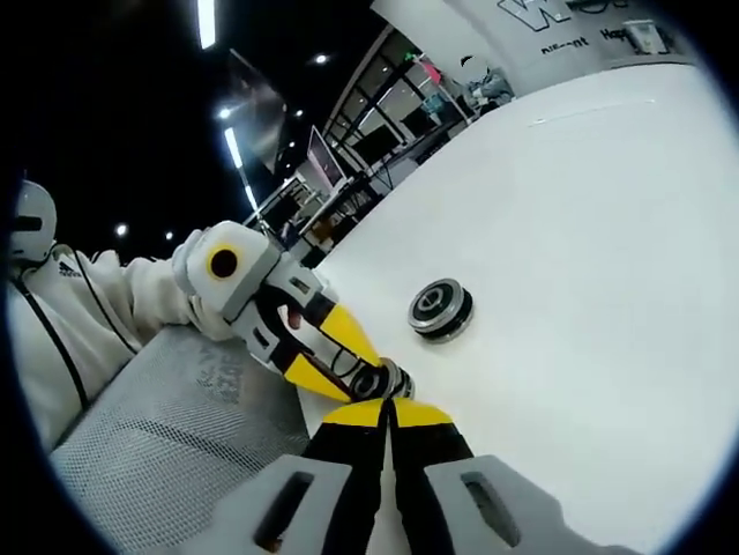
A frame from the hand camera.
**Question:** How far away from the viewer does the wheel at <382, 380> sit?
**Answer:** The camera is 13.3 centimetres from the wheel at <382, 380>.

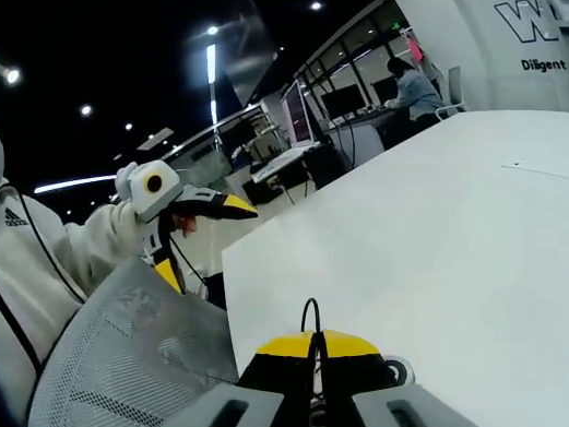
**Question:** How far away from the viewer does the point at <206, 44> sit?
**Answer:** The camera is 232.3 centimetres from the point at <206, 44>.

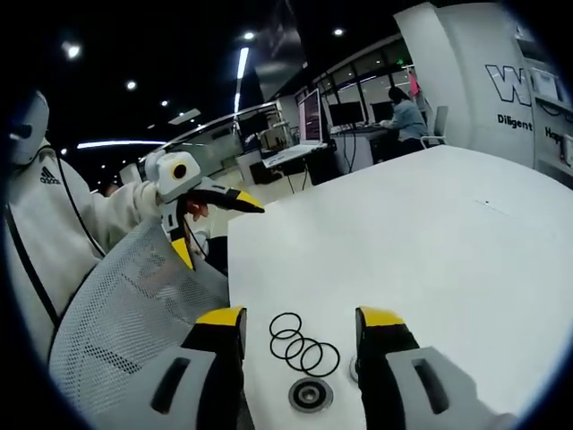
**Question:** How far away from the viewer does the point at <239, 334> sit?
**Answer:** The camera is 8.1 centimetres from the point at <239, 334>.

